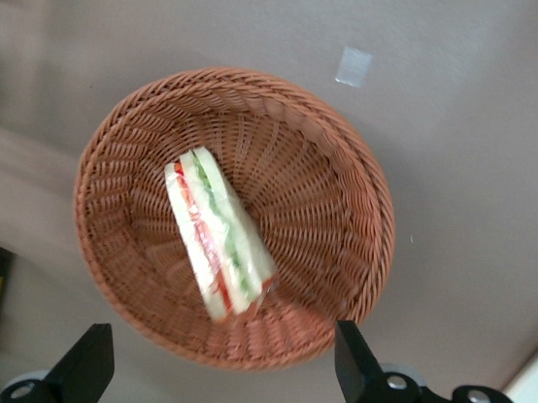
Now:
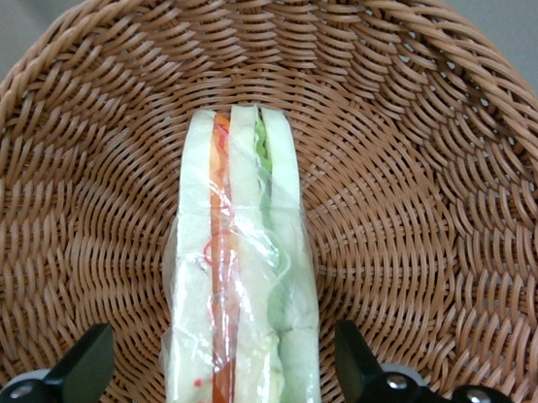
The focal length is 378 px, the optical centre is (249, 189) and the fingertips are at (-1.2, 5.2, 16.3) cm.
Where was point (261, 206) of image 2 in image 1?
[210, 205]
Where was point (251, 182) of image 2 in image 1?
[202, 195]
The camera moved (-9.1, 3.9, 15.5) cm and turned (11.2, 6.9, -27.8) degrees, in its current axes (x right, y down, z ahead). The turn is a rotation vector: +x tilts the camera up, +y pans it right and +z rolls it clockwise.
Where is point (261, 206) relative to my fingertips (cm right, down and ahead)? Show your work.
Match in image 1: (210, 205)
Lens distortion: small
With the camera's turn undone = (210, 205) rotated by (-11.2, -6.9, 27.8) degrees = (142, 246)
Parallax in x = 142 − 261 = -119 px
Pixels from centre = 142 − 249 = -107 px
Depth = (focal length × move right − pixels from centre × move ahead) / parallax = (378 × (-9.1) − (-107) × 15.5) / (-119) = (-3439.8 − (-1658.5)) / (-119) = -1781.3 / (-119) = 15.0 cm
Right of the camera = (x − centre x) × depth / focal length = (261 − 249) × 15.0 / 378 = 0.5 cm
Down from the camera = (y − centre y) × depth / focal length = (206 − 189) × 15.0 / 378 = 0.7 cm
Offset = (right, down, depth) − fingertips = (0.5, 0.7, 15.0) − (-1.2, 5.2, 16.3) = (1.7, -4.5, -1.3) cm
Between the fingers? no
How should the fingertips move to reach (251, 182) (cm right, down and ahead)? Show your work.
Match in image 1: (202, 195)
Lens distortion: small
With the camera's turn undone = (202, 195) rotated by (-11.2, -6.9, 27.8) degrees = (140, 233)
Parallax in x = 140 − 251 = -111 px
Pixels from centre = 140 − 249 = -109 px
Depth = (focal length × move right − pixels from centre × move ahead) / parallax = (378 × (-9.1) − (-109) × 15.5) / (-111) = (-3439.8 − (-1689.5)) / (-111) = -1750.3 / (-111) = 15.8 cm
Right of the camera = (x − centre x) × depth / focal length = (251 − 249) × 15.8 / 378 = 0.1 cm
Down from the camera = (y − centre y) × depth / focal length = (182 − 189) × 15.8 / 378 = -0.3 cm
Offset = (right, down, depth) − fingertips = (0.1, -0.3, 15.8) − (-1.2, 5.2, 16.3) = (1.3, -5.5, -0.5) cm
Between the fingers? no
